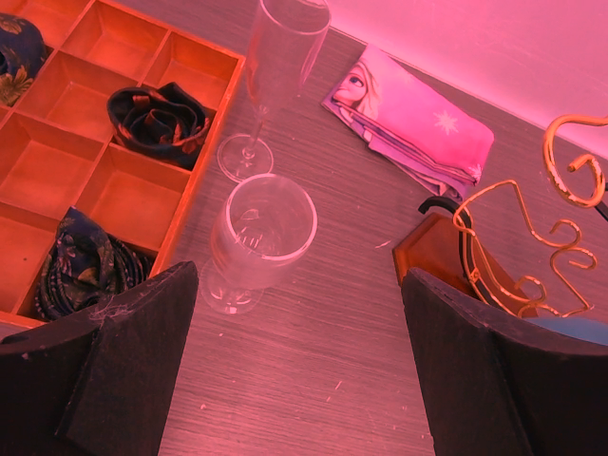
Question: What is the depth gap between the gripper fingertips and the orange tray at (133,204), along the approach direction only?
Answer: 0.180 m.

